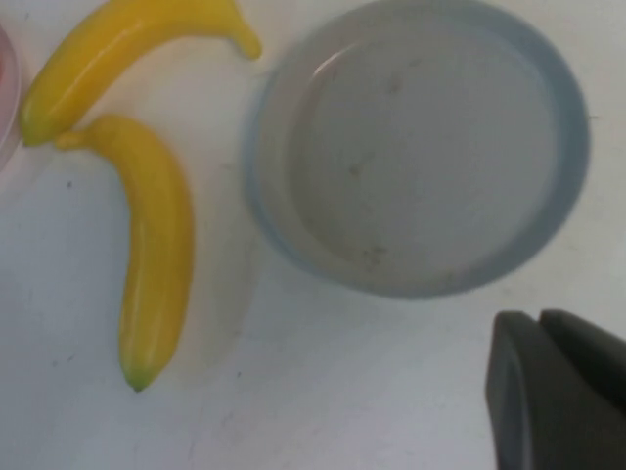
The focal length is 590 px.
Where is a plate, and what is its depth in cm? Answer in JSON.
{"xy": [418, 164], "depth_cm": 33.7}
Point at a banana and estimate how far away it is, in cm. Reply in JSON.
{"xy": [159, 274], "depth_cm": 33.7}
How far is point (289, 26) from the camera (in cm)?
38.2
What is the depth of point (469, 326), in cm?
30.9
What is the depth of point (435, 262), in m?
0.319
